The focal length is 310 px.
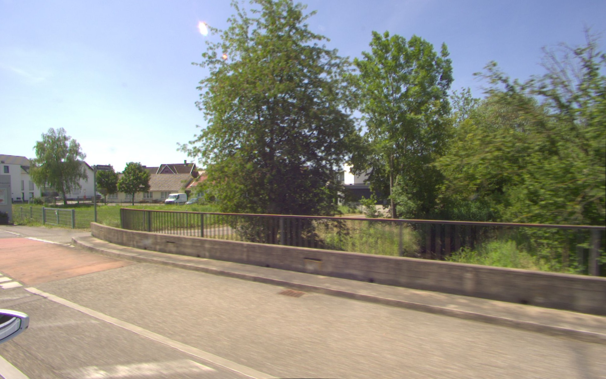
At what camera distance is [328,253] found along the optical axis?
47.3 feet

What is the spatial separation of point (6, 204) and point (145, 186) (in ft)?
131

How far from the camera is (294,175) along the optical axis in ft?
34.3

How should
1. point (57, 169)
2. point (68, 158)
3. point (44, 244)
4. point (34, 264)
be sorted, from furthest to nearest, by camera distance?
point (68, 158), point (57, 169), point (44, 244), point (34, 264)

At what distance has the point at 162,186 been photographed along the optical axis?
71.7 m

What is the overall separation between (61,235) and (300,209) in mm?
10585

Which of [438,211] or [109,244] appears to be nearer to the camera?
[109,244]

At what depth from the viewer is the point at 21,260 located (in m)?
7.31

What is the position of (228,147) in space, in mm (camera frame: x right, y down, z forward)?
(-2801, -1729, 11635)

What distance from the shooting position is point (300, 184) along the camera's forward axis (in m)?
10.5

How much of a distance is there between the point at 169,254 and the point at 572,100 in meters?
9.48

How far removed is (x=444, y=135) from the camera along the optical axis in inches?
923

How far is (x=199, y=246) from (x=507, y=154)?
9.41m

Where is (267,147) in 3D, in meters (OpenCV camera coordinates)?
(-1.27, -1.66, 11.08)

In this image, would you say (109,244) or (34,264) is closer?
(34,264)

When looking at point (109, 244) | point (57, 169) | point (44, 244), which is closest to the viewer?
point (109, 244)

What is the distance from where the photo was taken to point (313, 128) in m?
11.0

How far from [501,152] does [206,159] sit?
32.1 feet

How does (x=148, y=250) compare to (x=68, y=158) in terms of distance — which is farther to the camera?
(x=68, y=158)

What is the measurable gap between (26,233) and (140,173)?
4885cm

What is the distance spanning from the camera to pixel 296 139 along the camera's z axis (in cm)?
1030

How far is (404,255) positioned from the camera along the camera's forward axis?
1950 centimetres

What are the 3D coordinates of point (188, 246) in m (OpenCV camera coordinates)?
(-2.63, 1.13, 7.12)
